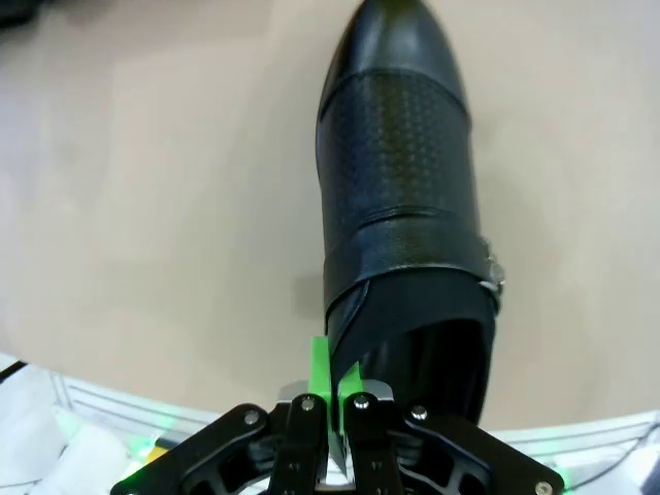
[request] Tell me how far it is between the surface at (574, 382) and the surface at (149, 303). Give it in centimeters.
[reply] 33.9
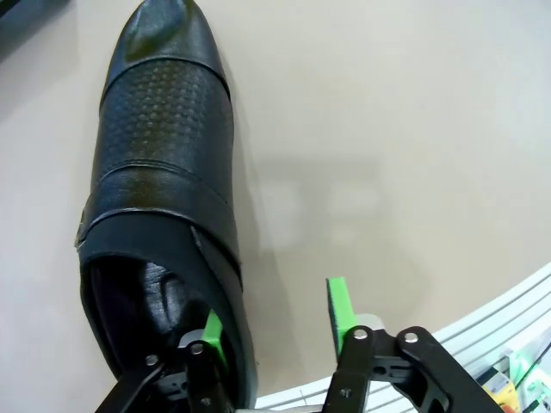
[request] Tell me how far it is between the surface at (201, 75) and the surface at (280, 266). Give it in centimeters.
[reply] 12.2
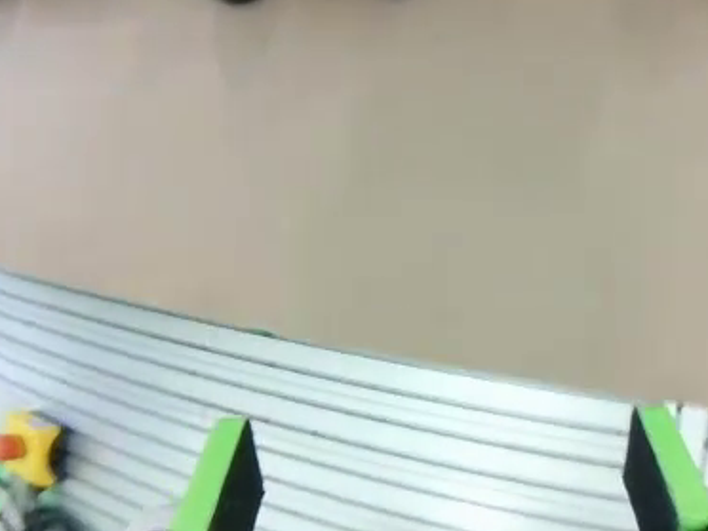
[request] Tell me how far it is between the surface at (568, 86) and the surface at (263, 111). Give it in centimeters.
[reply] 26.2
